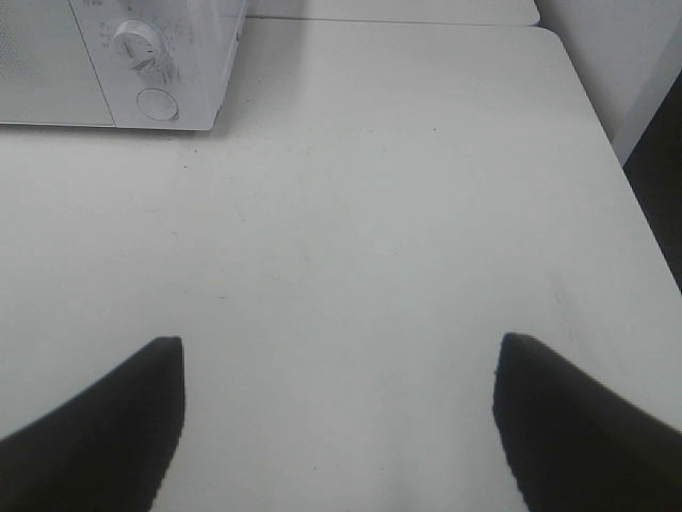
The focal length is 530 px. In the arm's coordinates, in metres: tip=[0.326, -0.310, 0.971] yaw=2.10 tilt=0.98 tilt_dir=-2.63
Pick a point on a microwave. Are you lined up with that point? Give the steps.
Microwave: at (86, 63)
Where the gripper would land, going straight down: below the picture
Offset right in the picture ≈ -0.206 m
Offset up in the picture ≈ 0.343 m
Picture right, in the arm's axes = (cos(yaw), sin(yaw)) = (cos(2.10), sin(2.10)) = (-0.505, 0.863)
Picture up, in the arm's axes = (-sin(yaw), cos(yaw)) = (-0.863, -0.505)
Move = offset right · picture right + offset up · picture up = -0.206 · (-0.505, 0.863) + 0.343 · (-0.863, -0.505) = (-0.192, -0.351) m
New position = tip + move = (0.326, -0.310) + (-0.192, -0.351) = (0.134, -0.661) m
Length of the move = √((-0.192)² + (-0.351)²) = 0.400 m
Lined up (within 0.02 m)? 0.400 ≥ 0.02, so no
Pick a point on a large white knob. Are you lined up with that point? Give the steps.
Large white knob: at (139, 43)
Where the gripper would land, going straight down: below the picture
Offset right in the picture ≈ -0.150 m
Offset up in the picture ≈ 0.328 m
Picture right, in the arm's axes = (cos(yaw), sin(yaw)) = (cos(2.10), sin(2.10)) = (-0.505, 0.863)
Picture up, in the arm's axes = (-sin(yaw), cos(yaw)) = (-0.863, -0.505)
Move = offset right · picture right + offset up · picture up = -0.150 · (-0.505, 0.863) + 0.328 · (-0.863, -0.505) = (-0.207, -0.295) m
New position = tip + move = (0.326, -0.310) + (-0.207, -0.295) = (0.119, -0.605) m
Length of the move = √((-0.207)² + (-0.295)²) = 0.360 m
Lined up (within 0.02 m)? 0.360 ≥ 0.02, so no
